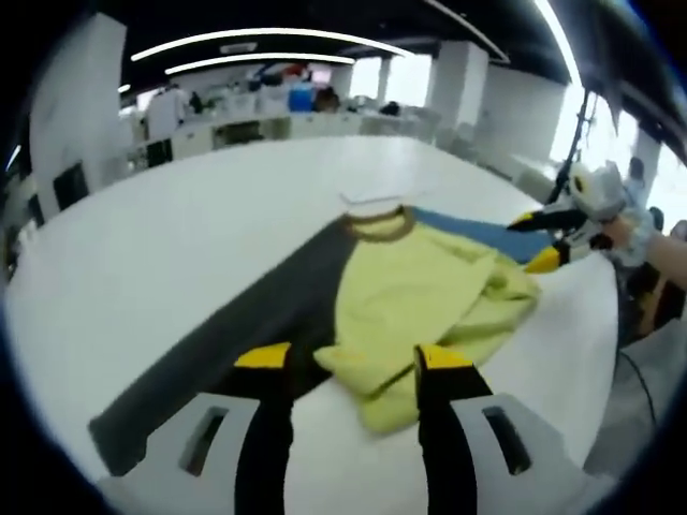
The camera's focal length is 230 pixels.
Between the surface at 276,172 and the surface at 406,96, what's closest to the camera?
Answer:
the surface at 276,172
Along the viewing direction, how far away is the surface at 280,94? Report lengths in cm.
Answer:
roughly 176.1 cm
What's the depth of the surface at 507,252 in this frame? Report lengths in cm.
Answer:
roughly 34.9 cm
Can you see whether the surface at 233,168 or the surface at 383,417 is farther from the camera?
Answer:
the surface at 233,168
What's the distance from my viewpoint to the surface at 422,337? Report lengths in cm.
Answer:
roughly 20.8 cm
